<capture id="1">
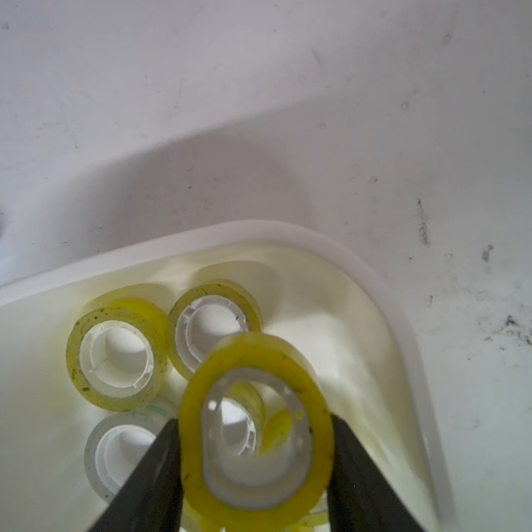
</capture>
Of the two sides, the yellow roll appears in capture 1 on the left.
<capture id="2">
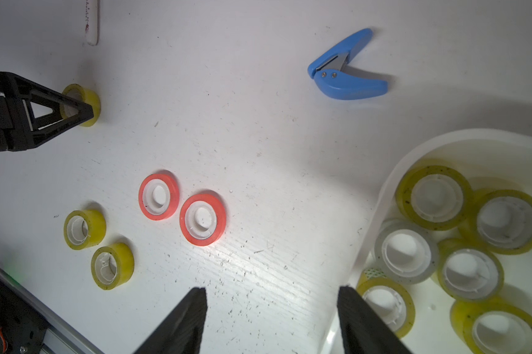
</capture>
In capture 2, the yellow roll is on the left.
